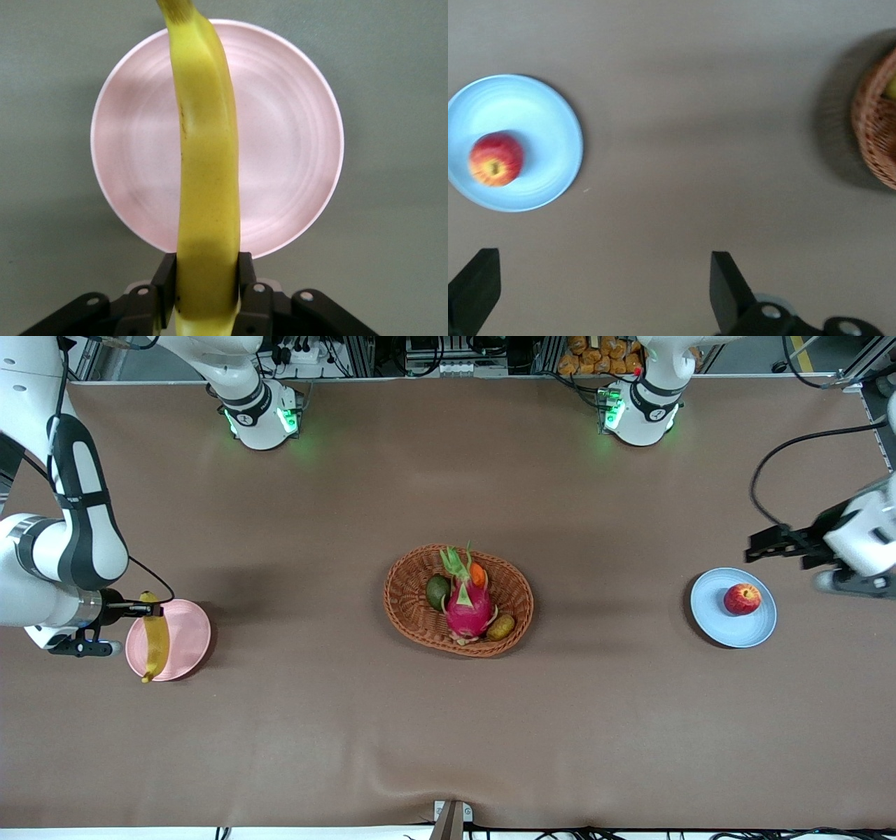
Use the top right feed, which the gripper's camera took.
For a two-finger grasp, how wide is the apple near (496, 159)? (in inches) 2.6 inches
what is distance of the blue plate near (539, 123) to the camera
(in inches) 20.0 inches
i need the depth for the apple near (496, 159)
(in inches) 18.1 inches
